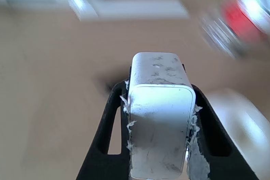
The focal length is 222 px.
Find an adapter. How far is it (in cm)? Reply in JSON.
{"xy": [158, 115], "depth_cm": 10.2}
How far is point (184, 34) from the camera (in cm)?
36.7
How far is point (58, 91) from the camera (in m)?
0.290
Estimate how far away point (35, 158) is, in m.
0.270
